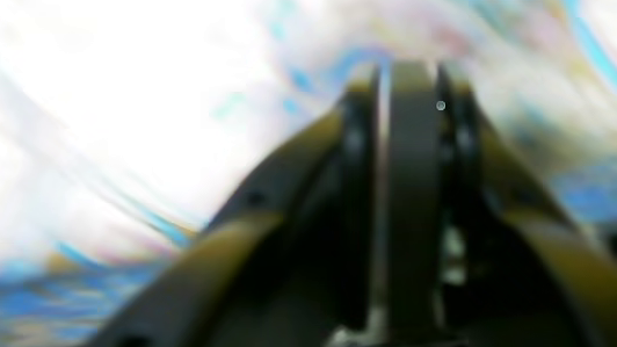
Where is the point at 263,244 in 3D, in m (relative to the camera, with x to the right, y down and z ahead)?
(-0.005, 0.009, 0.080)

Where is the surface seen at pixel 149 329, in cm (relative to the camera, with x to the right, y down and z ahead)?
(-1.6, 1.6, 6.8)

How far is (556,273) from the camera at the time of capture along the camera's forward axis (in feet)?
0.229

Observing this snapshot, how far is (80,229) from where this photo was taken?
0.196 meters

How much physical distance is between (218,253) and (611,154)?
131 mm

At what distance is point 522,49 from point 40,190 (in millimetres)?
148

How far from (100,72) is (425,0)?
10.1 cm

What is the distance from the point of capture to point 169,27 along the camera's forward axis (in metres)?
0.196

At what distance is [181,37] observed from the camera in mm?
194

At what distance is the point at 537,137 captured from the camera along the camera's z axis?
6.55 inches

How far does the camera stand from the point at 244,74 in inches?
7.30

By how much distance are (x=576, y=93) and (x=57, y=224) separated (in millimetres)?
155

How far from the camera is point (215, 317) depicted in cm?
6.9

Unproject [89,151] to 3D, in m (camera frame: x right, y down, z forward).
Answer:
(-0.063, -0.007, 0.199)

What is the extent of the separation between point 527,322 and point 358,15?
120 millimetres

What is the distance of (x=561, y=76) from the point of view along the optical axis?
0.530 ft

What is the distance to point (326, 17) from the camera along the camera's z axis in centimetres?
17.9

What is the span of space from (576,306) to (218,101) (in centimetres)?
13.8
